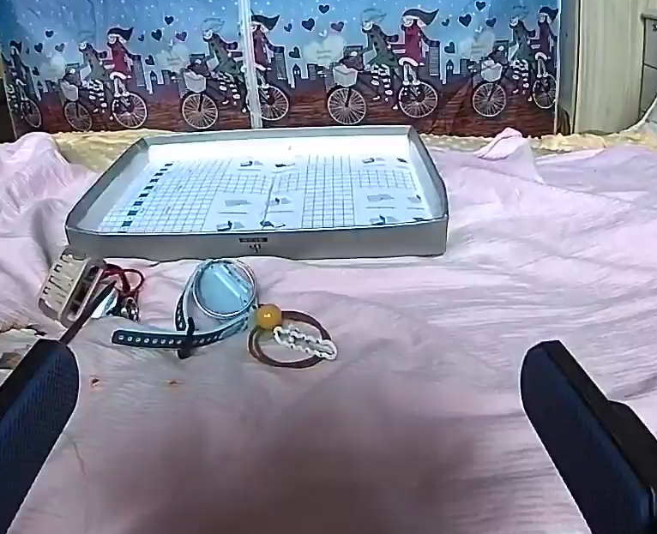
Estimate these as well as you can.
distance between the spot at column 72, row 105 and the spot at column 610, row 27 (cm) ... 147
depth to the spot at column 63, row 144 (cm) ... 69
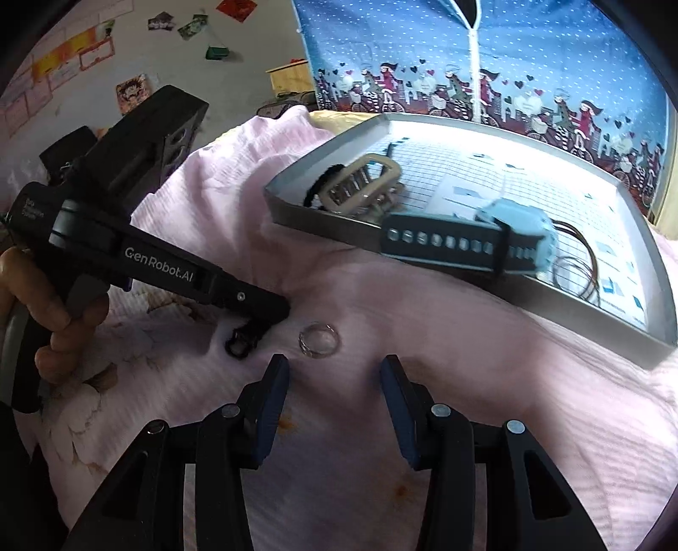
distance between the spot at column 348, row 427 and the spot at column 522, row 416 (cm) ... 8
depth to the spot at column 427, row 189 (cm) ... 21
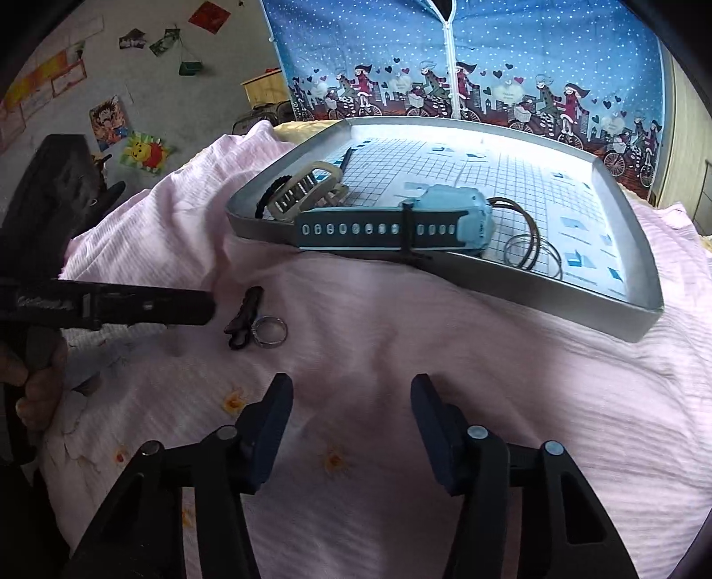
distance between the spot at column 353, row 339 and the spot at column 496, row 410 (cm) ... 8
depth to the spot at column 353, row 339 (cm) ... 14
